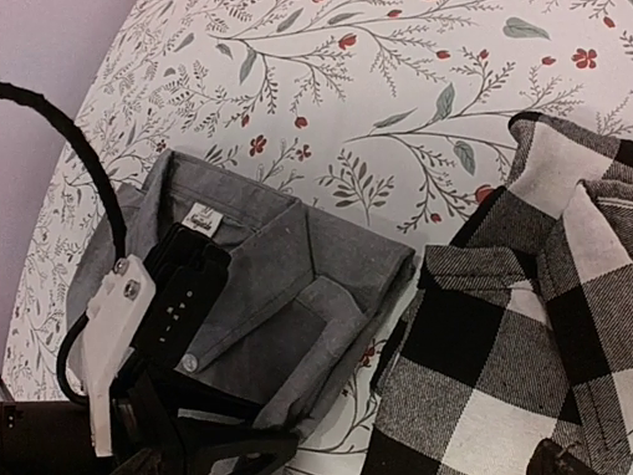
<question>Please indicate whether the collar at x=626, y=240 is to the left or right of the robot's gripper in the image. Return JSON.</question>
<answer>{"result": "right"}</answer>
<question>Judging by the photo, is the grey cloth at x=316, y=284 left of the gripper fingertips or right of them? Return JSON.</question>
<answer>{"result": "left"}</answer>
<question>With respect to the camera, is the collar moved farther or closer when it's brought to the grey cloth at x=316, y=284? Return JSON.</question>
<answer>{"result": "farther"}</answer>
